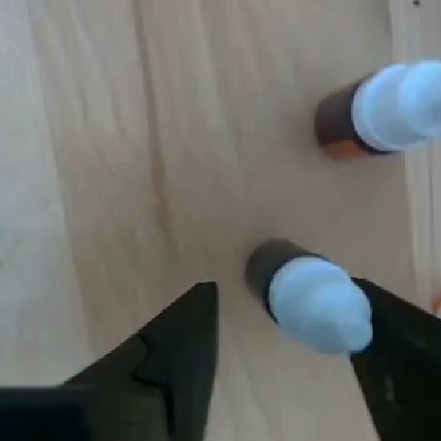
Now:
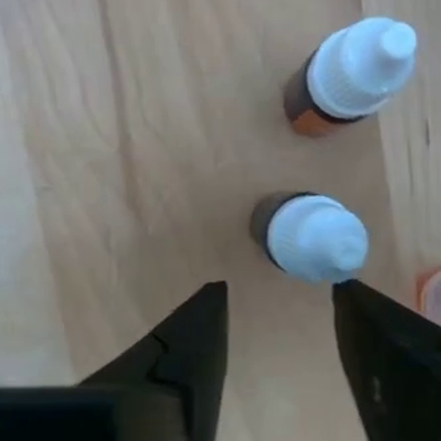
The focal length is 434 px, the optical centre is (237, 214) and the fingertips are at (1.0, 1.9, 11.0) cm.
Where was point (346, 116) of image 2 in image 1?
[386, 150]
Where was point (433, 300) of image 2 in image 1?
out of view
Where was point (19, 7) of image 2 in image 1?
[51, 19]
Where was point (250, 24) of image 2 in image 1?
[285, 49]
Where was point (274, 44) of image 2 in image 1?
[307, 70]
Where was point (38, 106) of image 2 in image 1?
[69, 122]
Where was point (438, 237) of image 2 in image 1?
out of view
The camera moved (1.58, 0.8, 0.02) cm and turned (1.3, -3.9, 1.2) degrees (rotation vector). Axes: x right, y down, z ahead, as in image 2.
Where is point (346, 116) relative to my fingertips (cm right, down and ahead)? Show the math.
Match in image 1: (386, 150)
Lens distortion: small
Without the rotation = (386, 150) rotated by (-1.3, 3.9, -1.2) degrees = (418, 155)
Parallax in x = 418 - 346 = 72 px
Pixels from centre = 418 - 237 = 181 px
Depth = (focal length * move right - pixels from centre * move ahead) / parallax = (434 * 1.58 - 181 * 0.02) / 72 = (685.72 - 3.62) / 72 = 682.1 / 72 = 9.5 cm
Right of the camera = (x - centre x) * depth / focal length = (346 - 237) * 9.5 / 434 = 2.4 cm
Down from the camera = (y - centre y) * depth / focal length = (116 - 214) * 9.5 / 434 = -2.1 cm
Offset = (right, down, depth) - fingertips = (2.4, -2.1, 9.5) - (1.0, 1.9, 11.0) = (1.4, -4.0, -1.5) cm
Between the fingers? no
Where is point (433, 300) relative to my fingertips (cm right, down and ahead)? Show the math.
Match in image 1: out of view, so can't triangulate
Depth ≈ 11.6 cm
Right of the camera = (x - centre x) * depth / focal length = (433 - 237) * 11.6 / 434 = 5.2 cm
Down from the camera = (y - centre y) * depth / focal length = (300 - 214) * 11.6 / 434 = 2.3 cm
Offset = (right, down, depth) - fingertips = (5.2, 2.3, 11.6) - (1.0, 1.9, 11.0) = (4.2, 0.4, 0.6) cm
Between the fingers? maybe
